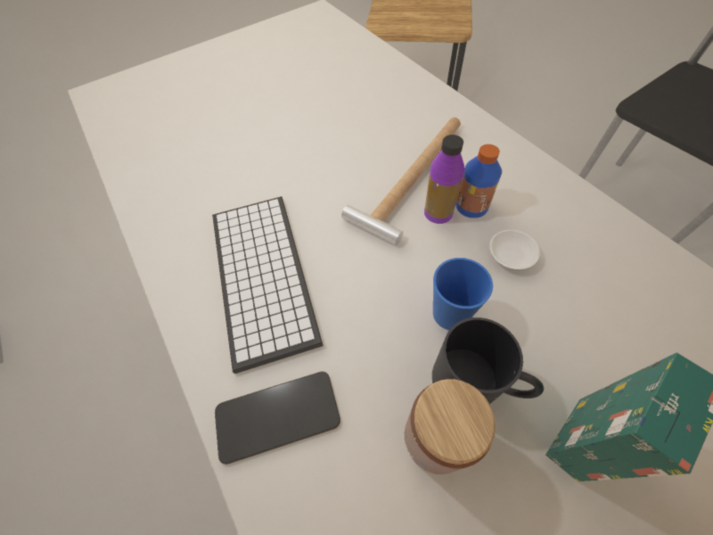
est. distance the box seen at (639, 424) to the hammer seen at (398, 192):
46.9 cm.
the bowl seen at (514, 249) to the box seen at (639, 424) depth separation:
30.7 cm.
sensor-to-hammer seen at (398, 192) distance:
65.1 cm.
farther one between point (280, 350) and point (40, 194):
Point (40, 194).
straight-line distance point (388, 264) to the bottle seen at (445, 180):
15.8 cm.
